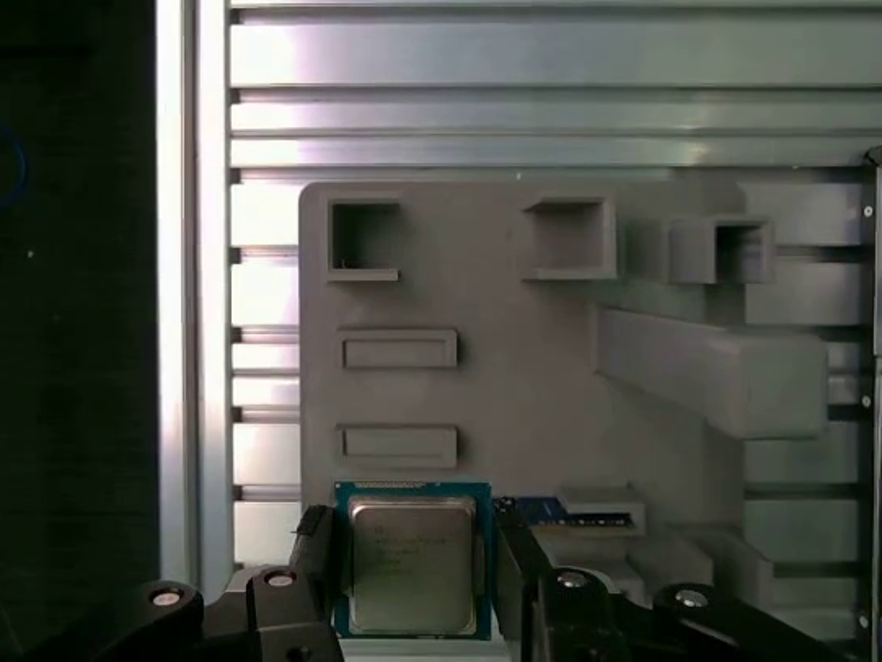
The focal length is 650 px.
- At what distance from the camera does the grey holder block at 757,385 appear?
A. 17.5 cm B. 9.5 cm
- A
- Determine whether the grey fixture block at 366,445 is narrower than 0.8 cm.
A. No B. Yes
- A
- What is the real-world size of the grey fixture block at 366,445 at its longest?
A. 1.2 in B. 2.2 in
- B
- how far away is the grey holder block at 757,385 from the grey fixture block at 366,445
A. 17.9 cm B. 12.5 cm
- A
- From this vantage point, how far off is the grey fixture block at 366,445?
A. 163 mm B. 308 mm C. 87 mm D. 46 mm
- B
